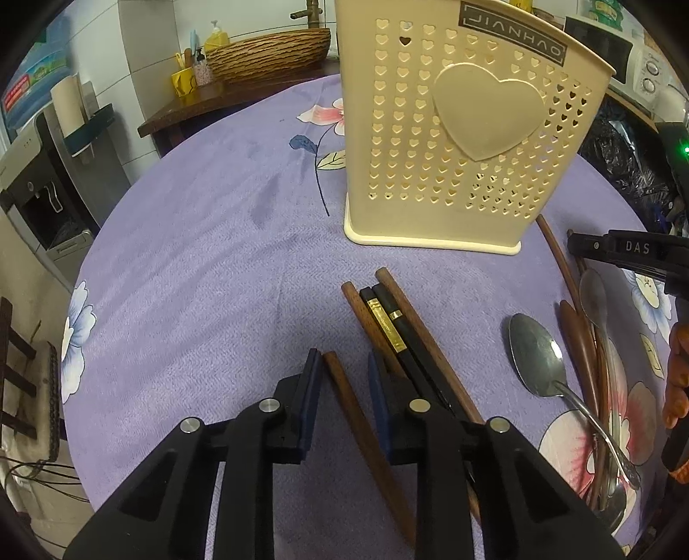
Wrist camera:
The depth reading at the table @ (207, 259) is 164 millimeters.
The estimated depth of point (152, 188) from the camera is 226 millimeters.
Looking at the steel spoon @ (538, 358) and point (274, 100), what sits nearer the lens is the steel spoon @ (538, 358).
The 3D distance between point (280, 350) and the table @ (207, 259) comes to 87 millimeters.
